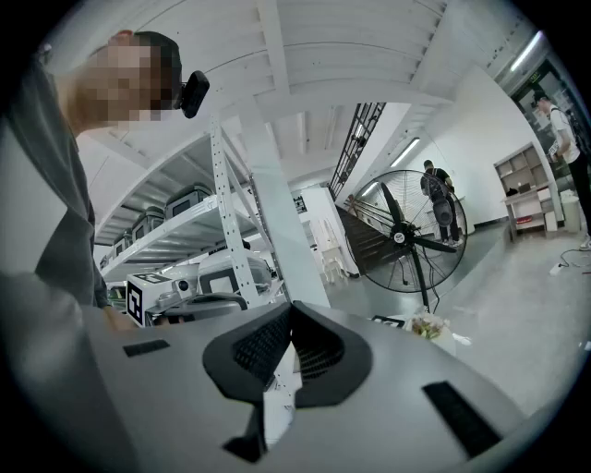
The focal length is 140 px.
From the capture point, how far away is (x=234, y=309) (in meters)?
0.149

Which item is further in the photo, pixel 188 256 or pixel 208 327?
pixel 188 256

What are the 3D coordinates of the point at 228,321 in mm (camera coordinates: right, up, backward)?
(-40, -53, -70)

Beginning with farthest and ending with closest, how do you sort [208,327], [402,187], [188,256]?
[188,256]
[402,187]
[208,327]

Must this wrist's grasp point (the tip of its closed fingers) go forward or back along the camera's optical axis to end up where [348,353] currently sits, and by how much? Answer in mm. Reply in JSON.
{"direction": "back", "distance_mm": 61}

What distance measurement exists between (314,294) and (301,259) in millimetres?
247

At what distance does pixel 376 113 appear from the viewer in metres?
2.388

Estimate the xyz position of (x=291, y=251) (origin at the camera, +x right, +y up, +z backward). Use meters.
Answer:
(-0.031, -0.122, -0.893)

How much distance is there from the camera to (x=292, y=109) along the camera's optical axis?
1299 millimetres

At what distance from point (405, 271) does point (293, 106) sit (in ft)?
6.352

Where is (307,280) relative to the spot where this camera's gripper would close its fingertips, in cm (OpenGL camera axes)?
(8.3, -25.4, -76.5)

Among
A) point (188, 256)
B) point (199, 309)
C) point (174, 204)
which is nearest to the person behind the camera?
point (199, 309)

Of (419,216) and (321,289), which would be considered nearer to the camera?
(419,216)

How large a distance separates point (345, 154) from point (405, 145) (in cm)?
202.0

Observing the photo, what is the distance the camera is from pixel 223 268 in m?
0.587

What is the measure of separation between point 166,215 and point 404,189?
1.303m

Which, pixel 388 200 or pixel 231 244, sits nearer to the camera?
pixel 231 244

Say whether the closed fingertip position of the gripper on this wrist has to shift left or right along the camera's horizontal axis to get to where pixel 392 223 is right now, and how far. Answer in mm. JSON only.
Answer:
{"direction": "right", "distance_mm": 611}

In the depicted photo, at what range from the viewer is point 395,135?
2124 mm

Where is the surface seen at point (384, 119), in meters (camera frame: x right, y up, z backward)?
(1.742, 2.235, -2.017)

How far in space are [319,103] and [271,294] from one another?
1.981 meters

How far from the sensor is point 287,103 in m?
1.208

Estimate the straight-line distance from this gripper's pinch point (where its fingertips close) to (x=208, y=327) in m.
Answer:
0.063

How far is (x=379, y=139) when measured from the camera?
7.953ft

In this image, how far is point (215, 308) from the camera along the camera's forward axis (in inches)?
5.69

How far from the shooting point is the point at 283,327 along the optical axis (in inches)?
3.58

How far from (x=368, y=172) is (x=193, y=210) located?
14.062 ft
